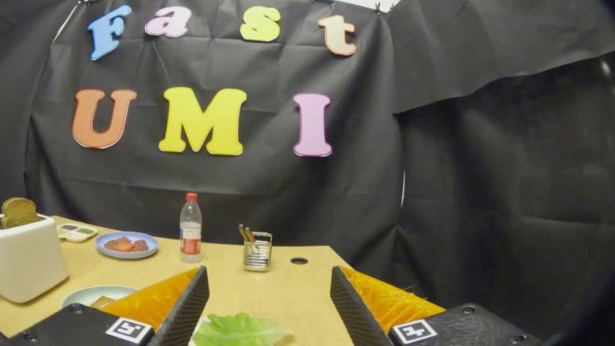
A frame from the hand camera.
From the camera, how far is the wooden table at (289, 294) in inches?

Roughly 20.5 in from the viewpoint.

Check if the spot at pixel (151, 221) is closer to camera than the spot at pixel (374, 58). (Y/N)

Y

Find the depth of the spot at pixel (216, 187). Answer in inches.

It's about 38.3 in away.

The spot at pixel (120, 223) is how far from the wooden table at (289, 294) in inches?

About 31.5 in apart.

